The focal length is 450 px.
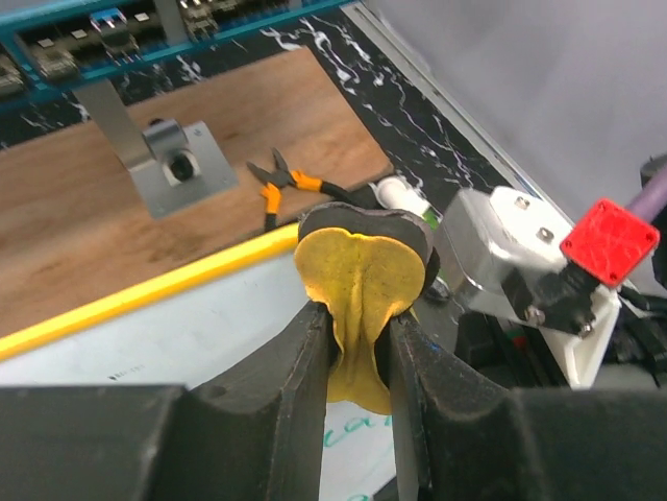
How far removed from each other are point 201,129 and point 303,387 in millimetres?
504

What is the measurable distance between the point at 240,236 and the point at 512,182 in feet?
1.095

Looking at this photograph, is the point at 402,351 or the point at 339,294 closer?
the point at 402,351

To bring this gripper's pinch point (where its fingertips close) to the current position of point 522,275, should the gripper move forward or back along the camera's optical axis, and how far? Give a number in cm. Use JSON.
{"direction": "back", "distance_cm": 2.2}

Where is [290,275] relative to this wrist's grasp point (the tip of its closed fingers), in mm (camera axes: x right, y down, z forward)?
(-22, -11, 3)

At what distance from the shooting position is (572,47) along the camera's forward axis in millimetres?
444

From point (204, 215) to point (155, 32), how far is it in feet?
0.928

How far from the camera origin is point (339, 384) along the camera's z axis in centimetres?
13.2

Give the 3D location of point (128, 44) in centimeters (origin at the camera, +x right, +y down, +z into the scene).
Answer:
(-9.6, -9.7, 21.9)

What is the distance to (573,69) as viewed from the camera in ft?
1.492

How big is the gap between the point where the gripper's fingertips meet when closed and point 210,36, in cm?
17.2

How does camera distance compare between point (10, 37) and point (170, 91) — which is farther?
point (170, 91)

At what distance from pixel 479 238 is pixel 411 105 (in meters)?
0.489

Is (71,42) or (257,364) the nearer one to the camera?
(257,364)

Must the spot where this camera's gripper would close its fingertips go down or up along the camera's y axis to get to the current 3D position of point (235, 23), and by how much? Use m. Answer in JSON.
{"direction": "up", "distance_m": 0.138}

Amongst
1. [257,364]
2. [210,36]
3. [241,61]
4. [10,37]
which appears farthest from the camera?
[241,61]

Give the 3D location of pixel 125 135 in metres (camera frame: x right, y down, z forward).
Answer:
(-0.188, -0.105, 0.422)

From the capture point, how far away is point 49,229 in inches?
19.07

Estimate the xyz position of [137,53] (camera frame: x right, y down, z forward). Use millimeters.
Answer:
(-96, -96, 226)

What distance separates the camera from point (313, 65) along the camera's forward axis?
594 millimetres

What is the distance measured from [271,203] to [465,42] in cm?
33.0

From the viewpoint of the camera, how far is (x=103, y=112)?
15.41 inches

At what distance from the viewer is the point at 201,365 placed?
0.169 m

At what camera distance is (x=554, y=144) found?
525 millimetres

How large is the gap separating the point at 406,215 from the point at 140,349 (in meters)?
0.107

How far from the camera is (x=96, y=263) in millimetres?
470

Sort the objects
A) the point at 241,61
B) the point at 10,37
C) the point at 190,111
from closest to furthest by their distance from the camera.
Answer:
the point at 10,37 → the point at 190,111 → the point at 241,61
